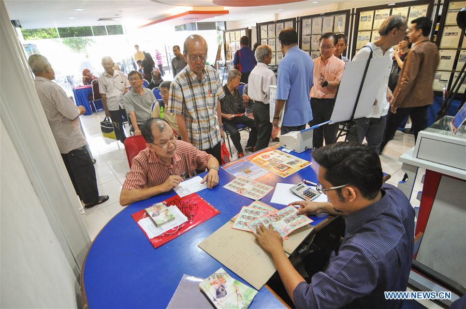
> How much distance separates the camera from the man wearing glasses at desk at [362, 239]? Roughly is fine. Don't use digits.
one hundred sixteen centimetres
